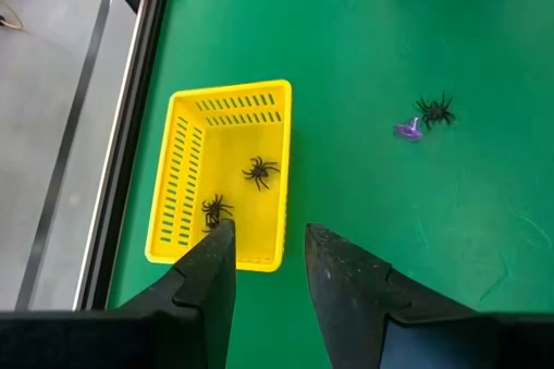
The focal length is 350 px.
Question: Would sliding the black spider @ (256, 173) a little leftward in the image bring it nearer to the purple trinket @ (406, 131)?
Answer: no

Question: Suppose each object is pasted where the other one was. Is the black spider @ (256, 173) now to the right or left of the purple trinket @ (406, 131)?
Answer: right

